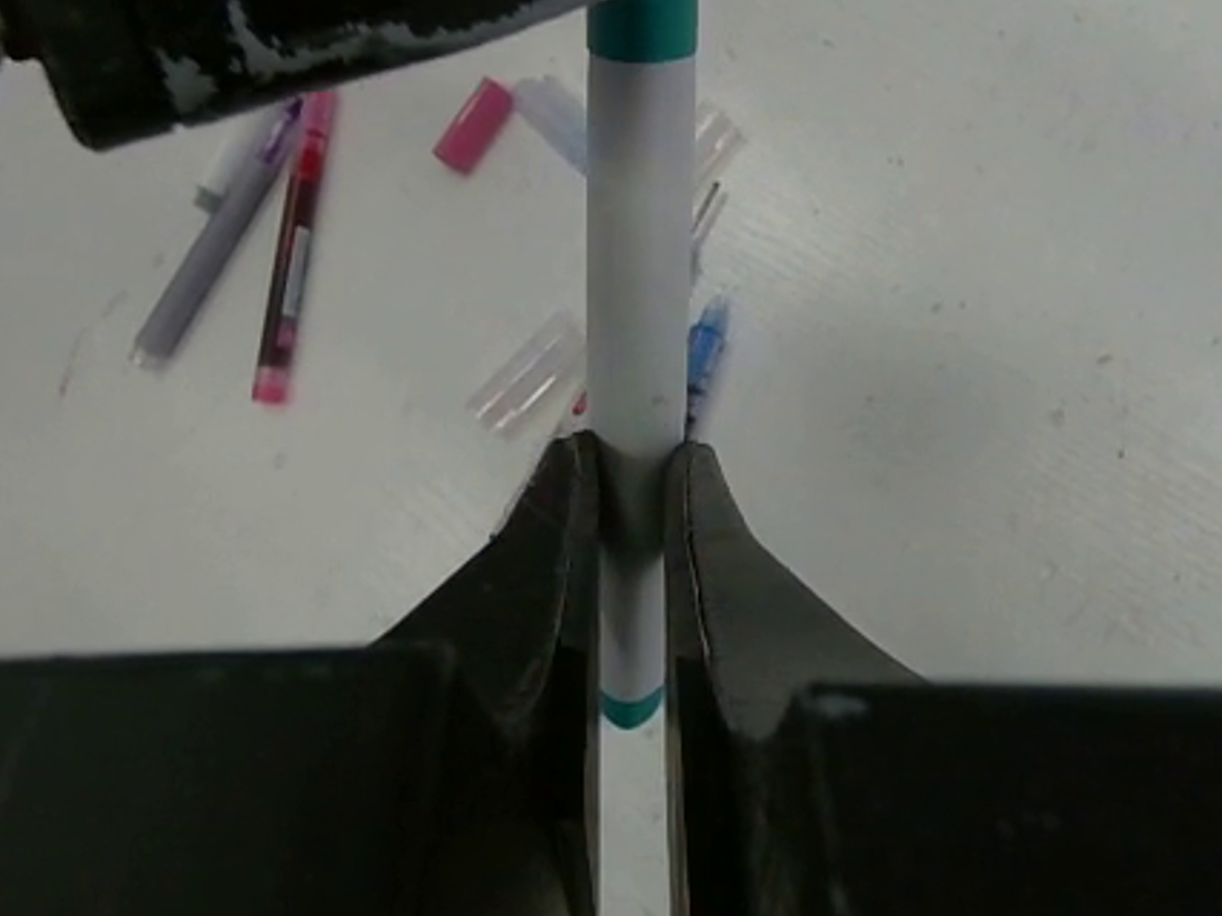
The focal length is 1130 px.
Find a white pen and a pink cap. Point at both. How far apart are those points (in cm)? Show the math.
White pen: at (639, 247), depth ≈ 12.9 cm
Pink cap: at (470, 121), depth ≈ 35.8 cm
Difference across the image ≈ 7.3 cm
Depth difference = 35.8 - 12.9 = 22.9 cm
Straight-line distance = √(difference across the image² + depth difference²) = √(7.3² + 22.9²) = 24.0 cm
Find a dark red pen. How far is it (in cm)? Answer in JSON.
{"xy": [290, 256], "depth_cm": 36.7}
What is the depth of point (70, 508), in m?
0.38
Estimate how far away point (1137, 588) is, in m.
0.27
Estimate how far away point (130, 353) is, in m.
0.39
